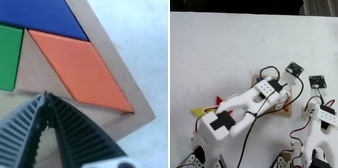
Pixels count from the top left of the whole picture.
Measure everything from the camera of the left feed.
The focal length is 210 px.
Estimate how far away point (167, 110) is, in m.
0.14
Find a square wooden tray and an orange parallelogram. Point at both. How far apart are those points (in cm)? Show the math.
Square wooden tray: at (117, 67), depth ≈ 11.8 cm
Orange parallelogram: at (80, 70), depth ≈ 11.6 cm
Offset in the image plane ≈ 2.1 cm
Depth offset = 11.8 - 11.6 = 0.2 cm
Distance = √(offset in the image plane² + depth offset²) = √(2.1² + 0.2²) = 2.1 cm
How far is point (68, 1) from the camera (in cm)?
10.9
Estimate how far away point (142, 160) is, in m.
0.14
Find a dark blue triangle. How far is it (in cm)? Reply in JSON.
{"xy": [26, 0], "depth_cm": 10.8}
